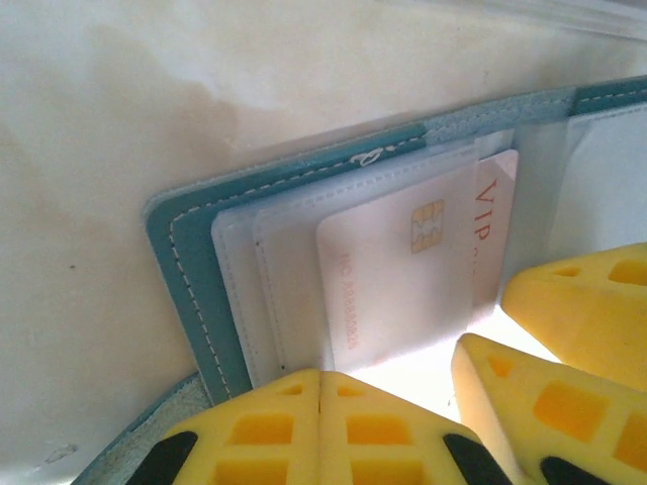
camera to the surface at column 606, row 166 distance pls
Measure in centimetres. about 11.6 centimetres
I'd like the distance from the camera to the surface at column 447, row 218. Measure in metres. about 0.092 metres
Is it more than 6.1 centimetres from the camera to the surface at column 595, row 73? yes
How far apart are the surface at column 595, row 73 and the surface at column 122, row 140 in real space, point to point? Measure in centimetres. about 11.8 centimetres
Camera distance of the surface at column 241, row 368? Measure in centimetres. about 8.5 centimetres
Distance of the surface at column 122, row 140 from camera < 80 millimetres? yes
